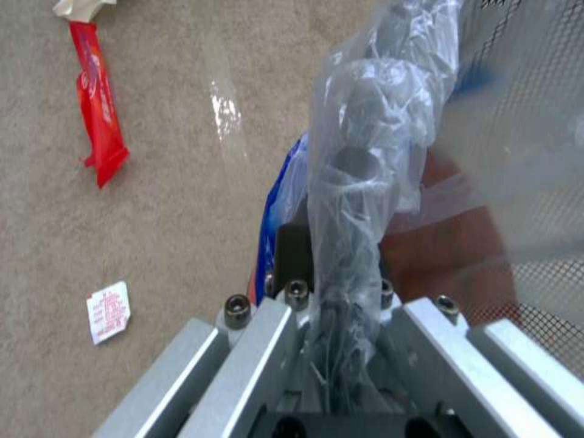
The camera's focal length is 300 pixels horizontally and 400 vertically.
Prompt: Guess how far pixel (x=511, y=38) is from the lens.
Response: Roughly 6.0 inches from the viewpoint.

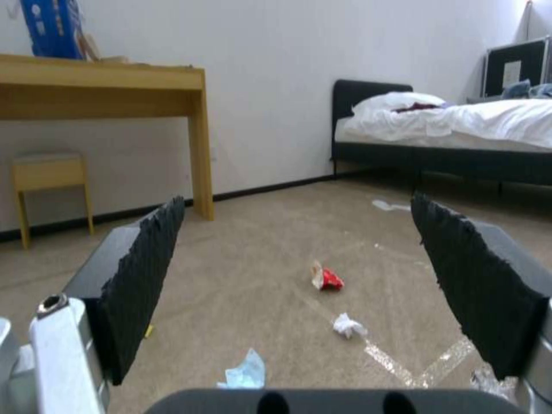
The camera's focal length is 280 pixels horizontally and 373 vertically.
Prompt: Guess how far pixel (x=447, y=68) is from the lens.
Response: Roughly 163.4 inches from the viewpoint.

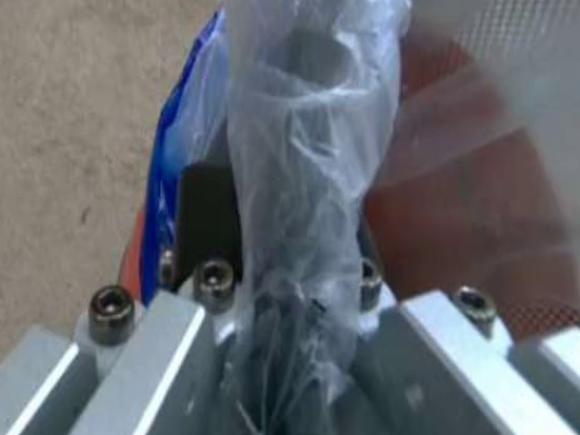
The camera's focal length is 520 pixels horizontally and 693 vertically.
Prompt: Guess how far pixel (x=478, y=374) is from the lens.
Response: Roughly 3.0 inches from the viewpoint.

